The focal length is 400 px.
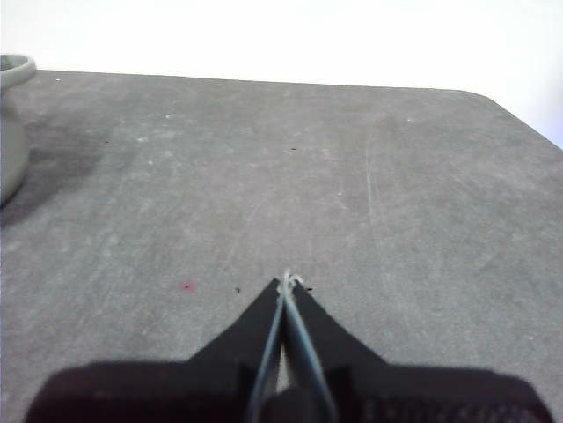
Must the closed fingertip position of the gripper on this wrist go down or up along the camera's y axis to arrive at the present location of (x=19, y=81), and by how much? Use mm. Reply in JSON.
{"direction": "up", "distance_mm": 120}

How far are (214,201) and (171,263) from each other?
0.092m

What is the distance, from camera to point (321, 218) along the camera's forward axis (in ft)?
1.204

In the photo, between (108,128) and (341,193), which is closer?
(341,193)

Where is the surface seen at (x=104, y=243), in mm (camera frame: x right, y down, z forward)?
(-147, 27, 318)

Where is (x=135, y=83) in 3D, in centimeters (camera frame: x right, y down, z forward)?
(-25.3, -20.9, 65.7)

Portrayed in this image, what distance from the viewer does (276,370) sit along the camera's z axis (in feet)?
0.369

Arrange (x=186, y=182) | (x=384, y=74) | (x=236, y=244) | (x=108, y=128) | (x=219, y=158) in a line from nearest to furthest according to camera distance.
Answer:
(x=236, y=244)
(x=186, y=182)
(x=219, y=158)
(x=108, y=128)
(x=384, y=74)

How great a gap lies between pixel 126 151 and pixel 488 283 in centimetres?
39.0

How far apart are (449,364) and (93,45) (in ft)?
2.282

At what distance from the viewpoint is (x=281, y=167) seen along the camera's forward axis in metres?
0.445

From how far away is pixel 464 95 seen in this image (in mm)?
728

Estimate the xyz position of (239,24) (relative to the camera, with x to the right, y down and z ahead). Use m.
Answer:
(-0.080, -0.305, 0.653)

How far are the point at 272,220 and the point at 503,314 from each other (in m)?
0.195

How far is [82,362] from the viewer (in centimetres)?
23.1

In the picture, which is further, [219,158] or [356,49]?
[356,49]

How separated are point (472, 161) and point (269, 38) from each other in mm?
389

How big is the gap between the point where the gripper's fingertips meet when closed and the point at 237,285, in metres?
0.163

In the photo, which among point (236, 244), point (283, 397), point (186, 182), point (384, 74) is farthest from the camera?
point (384, 74)

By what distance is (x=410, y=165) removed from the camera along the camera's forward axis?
1.542 ft

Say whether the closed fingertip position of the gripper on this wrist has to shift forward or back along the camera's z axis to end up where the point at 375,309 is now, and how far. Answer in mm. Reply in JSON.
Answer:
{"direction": "forward", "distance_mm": 146}

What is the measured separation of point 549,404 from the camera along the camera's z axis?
0.228 meters

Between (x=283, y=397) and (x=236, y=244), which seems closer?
(x=283, y=397)

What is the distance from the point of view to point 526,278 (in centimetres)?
31.8

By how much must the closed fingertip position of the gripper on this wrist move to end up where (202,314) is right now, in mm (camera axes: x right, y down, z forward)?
(-57, 44, 132)

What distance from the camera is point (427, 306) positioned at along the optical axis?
28.5 cm

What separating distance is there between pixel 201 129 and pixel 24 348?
34.2 centimetres
